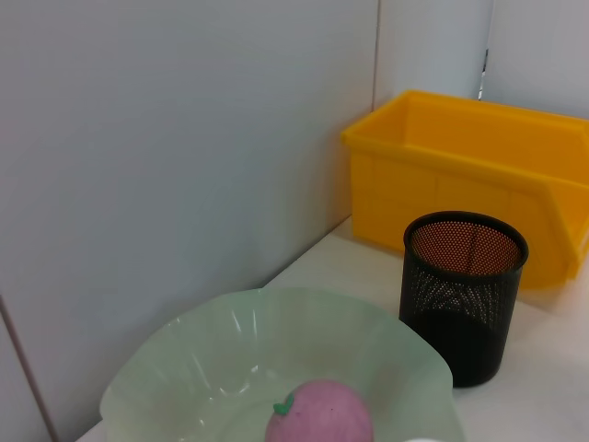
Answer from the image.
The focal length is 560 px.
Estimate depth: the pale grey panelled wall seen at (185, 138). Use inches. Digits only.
15.4
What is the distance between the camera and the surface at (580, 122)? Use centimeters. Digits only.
51.8
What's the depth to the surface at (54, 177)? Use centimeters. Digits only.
32.2
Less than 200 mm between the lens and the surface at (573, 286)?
No.
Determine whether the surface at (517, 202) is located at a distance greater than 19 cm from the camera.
Yes.
